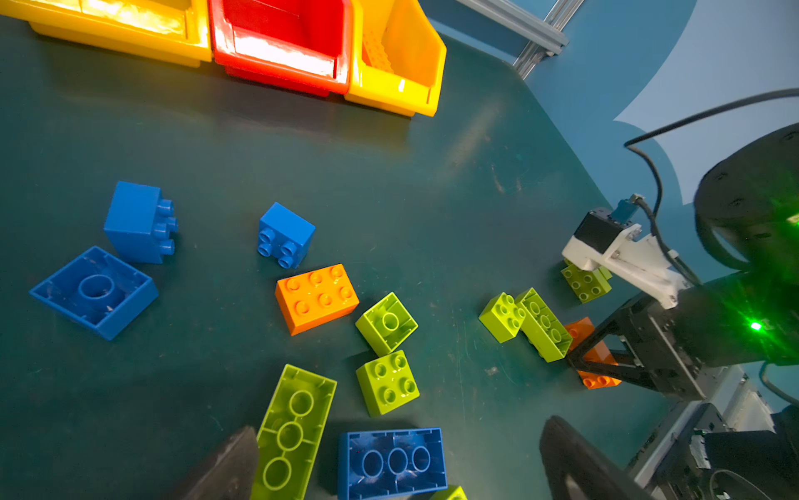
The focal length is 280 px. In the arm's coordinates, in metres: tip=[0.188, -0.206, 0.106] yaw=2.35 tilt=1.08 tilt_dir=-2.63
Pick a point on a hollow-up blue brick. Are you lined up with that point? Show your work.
Hollow-up blue brick: pixel (393, 458)
Spot straight below the gripper: (319, 443)
Error right in the image ≈ 0.042 m
Error up in the image ≈ -0.008 m
Image right, in the arm's axes = (cos(yaw), sin(yaw)) = (cos(2.35), sin(2.35)) = (-0.703, 0.711)
Image up, in the arm's axes = (-sin(yaw), cos(yaw)) = (-0.711, -0.703)
Move = error right × image right + error up × image up = 0.042 × (-0.703, 0.711) + (-0.008) × (-0.711, -0.703) = (-0.024, 0.035) m
New position = tip + move = (0.188, -0.206) + (-0.024, 0.035) = (0.164, -0.171) m
Length of the move = √((-0.024)² + 0.035²) = 0.042 m
Lined up (within 0.02 m)? 0.042 ≥ 0.02, so no
